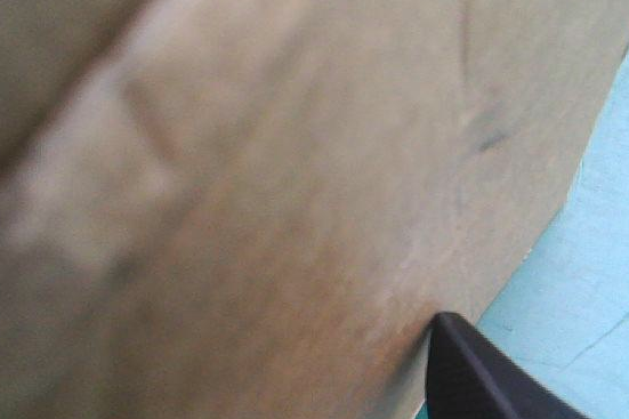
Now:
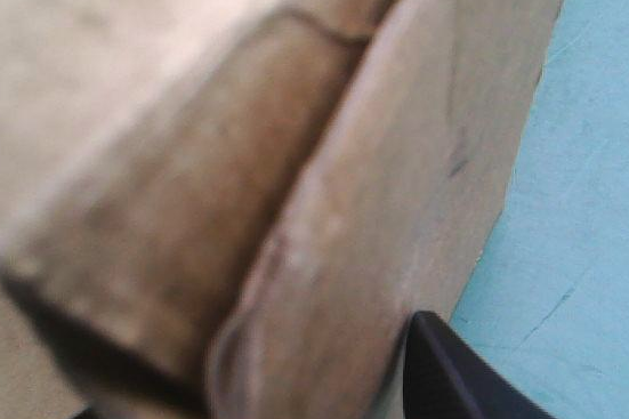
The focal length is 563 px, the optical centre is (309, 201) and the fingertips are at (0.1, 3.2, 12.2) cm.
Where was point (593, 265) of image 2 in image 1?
out of view
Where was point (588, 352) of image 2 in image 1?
out of view
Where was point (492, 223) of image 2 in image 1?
[547, 220]
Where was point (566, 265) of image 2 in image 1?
out of view
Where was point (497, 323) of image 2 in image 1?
[545, 336]
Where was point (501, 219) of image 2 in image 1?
[560, 217]
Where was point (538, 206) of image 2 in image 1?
[606, 206]
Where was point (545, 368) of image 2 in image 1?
[598, 392]
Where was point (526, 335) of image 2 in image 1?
[579, 352]
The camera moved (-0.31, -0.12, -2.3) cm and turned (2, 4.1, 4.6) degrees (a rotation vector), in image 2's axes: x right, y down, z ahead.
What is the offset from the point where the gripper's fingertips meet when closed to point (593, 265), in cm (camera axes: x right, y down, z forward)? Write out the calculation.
In image 1: out of view, so can't triangulate
Estimated depth ≈ 21.0 cm
Right of the camera = (x − centre x) × depth ÷ focal length = (593 − 309) × 21.0 ÷ 563 = 10.6 cm
Down from the camera = (y − centre y) × depth ÷ focal length = (265 − 201) × 21.0 ÷ 563 = 2.4 cm
Offset = (right, down, depth) − fingertips = (10.6, 2.4, 21.0) − (0.1, 3.2, 12.2) = (10.5, -0.8, 8.8) cm
Would closing now pinch that exact spot? no
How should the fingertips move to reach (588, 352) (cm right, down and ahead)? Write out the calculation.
In image 1: out of view, so can't triangulate
Estimated depth ≈ 20.0 cm
Right of the camera = (x − centre x) × depth ÷ focal length = (588 − 309) × 20.0 ÷ 563 = 9.9 cm
Down from the camera = (y − centre y) × depth ÷ focal length = (352 − 201) × 20.0 ÷ 563 = 5.4 cm
Offset = (right, down, depth) − fingertips = (9.9, 5.4, 20.0) − (0.1, 3.2, 12.2) = (9.8, 2.2, 7.8) cm
Would closing now pinch that exact spot? no
